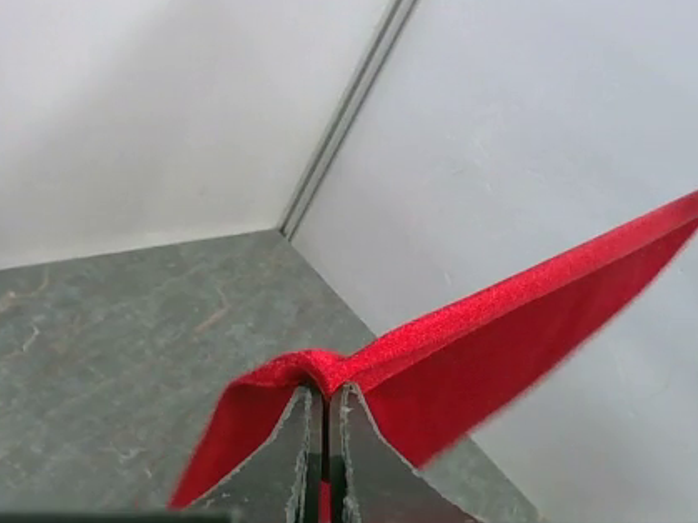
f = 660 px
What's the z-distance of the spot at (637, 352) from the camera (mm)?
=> 842 millimetres.
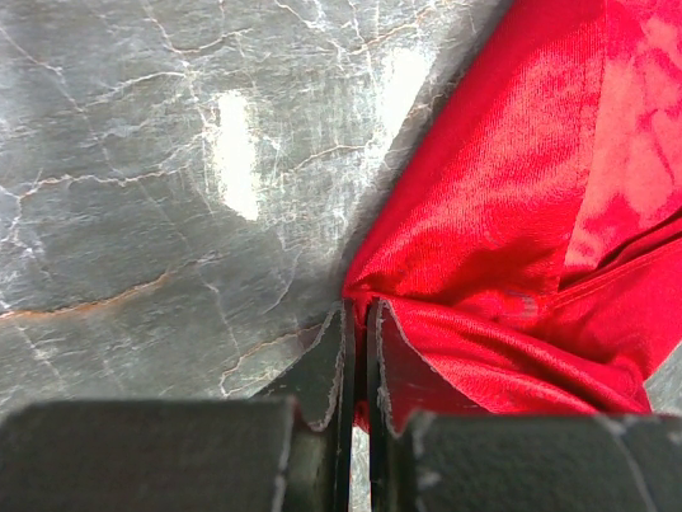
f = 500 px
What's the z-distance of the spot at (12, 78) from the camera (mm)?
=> 96 millimetres.
